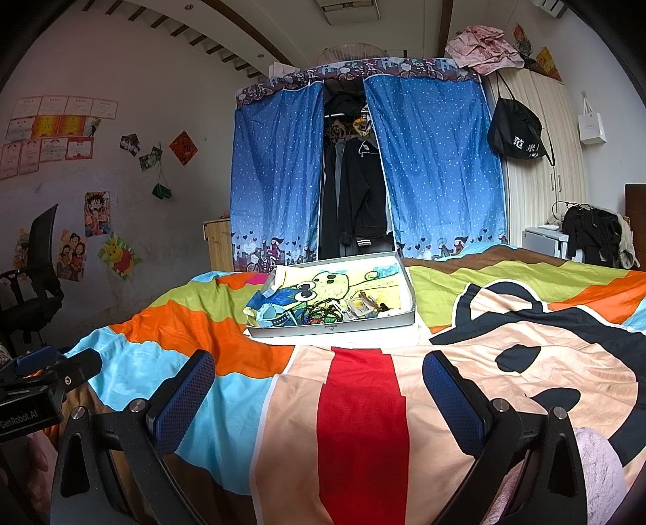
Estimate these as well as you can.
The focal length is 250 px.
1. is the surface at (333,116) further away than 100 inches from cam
No
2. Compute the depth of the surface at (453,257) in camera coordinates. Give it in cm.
Looks like 72.4 centimeters.
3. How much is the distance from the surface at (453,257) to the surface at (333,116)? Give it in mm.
It's about 1038 millimeters.
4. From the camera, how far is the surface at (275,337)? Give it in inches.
It's roughly 19.3 inches from the lens.
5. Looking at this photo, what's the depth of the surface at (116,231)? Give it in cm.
I'd estimate 154.6 centimeters.
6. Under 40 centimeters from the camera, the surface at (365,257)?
No
